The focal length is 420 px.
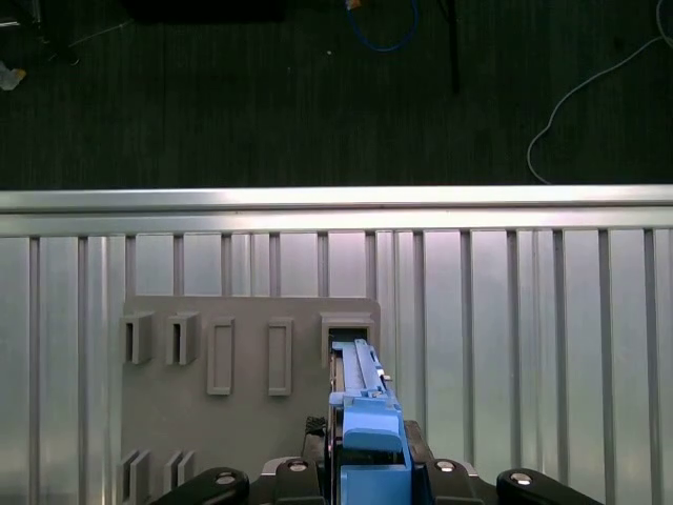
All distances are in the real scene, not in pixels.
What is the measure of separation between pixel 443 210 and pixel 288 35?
1051mm

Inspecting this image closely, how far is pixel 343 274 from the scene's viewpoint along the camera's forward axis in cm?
34.5

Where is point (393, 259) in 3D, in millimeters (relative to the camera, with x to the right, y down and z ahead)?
(47, 1, 348)

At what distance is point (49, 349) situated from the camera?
0.34 metres

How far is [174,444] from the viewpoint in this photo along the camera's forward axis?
1.087 ft

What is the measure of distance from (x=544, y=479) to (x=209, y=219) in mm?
299

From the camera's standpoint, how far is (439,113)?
1186mm

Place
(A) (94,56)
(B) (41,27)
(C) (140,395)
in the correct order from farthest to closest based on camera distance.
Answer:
(A) (94,56)
(B) (41,27)
(C) (140,395)

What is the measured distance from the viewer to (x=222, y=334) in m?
0.33

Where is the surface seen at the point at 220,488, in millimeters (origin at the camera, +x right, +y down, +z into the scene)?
(-27, 54, 97)

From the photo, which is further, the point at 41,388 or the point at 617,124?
the point at 617,124

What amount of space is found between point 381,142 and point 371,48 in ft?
0.89

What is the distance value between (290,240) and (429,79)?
40.33 inches

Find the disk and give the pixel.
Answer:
(360,390)

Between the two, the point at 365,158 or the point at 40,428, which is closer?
the point at 40,428

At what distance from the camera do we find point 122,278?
340 millimetres

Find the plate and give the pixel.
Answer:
(159,422)

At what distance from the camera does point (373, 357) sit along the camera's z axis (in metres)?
0.22

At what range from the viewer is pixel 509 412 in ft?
1.14
